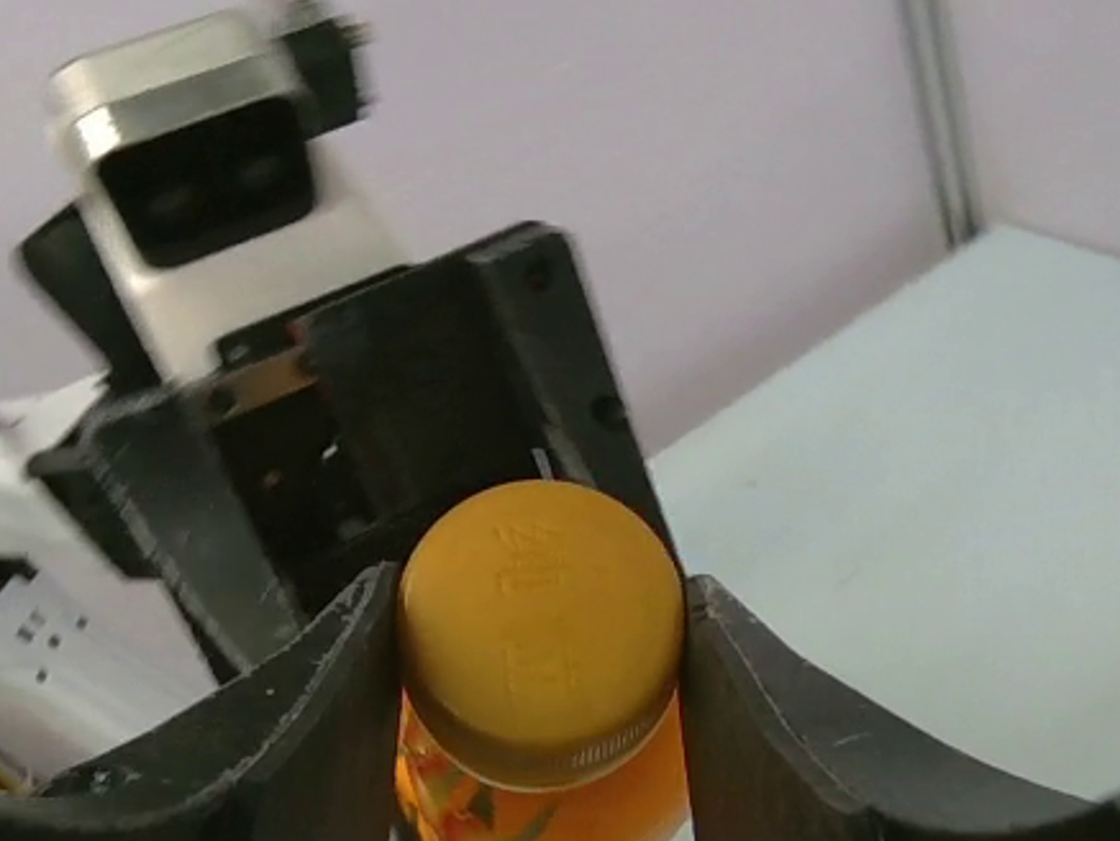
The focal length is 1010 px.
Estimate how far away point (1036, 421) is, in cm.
75.5
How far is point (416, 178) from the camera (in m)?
0.779
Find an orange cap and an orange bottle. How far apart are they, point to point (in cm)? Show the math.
Orange cap: at (536, 596), depth ≈ 13.5 cm
Orange bottle: at (549, 547), depth ≈ 13.9 cm
Gap across the image ≈ 0.7 cm
Depth gap = 13.9 − 13.5 = 0.4 cm
Total distance = √(gap across the image² + depth gap²) = √(0.7² + 0.4²) = 0.8 cm
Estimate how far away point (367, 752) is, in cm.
11.2
